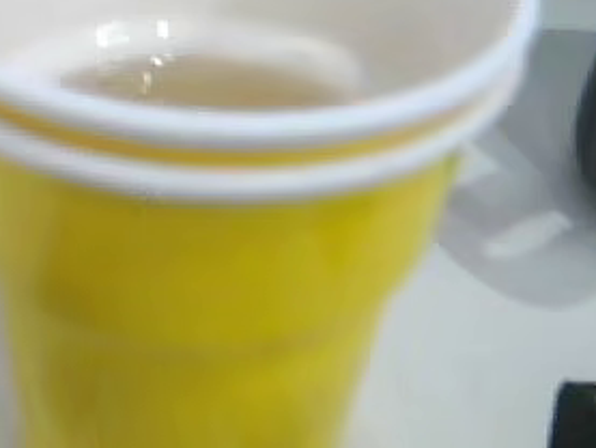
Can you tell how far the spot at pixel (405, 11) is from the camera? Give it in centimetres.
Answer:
About 13.3 centimetres.
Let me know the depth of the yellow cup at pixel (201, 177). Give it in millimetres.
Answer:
About 93 millimetres.
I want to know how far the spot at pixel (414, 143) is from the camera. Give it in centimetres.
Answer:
About 10.5 centimetres.
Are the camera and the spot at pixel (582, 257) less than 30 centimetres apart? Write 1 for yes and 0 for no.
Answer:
1
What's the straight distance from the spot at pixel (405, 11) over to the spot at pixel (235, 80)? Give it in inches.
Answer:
About 1.0 inches.
